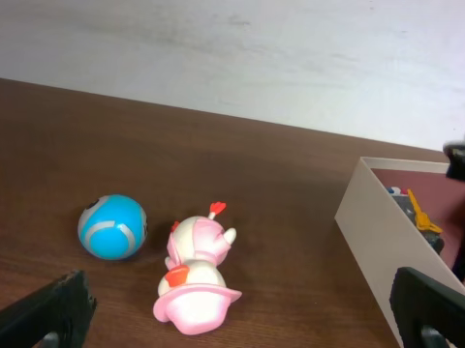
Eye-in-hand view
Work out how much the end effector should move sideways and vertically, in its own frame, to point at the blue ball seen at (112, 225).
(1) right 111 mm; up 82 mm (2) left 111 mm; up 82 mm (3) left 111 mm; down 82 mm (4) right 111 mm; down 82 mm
(3)
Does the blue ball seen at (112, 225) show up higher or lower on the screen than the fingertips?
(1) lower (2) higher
(2)
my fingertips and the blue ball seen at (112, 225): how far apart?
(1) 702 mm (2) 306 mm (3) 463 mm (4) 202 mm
(4)
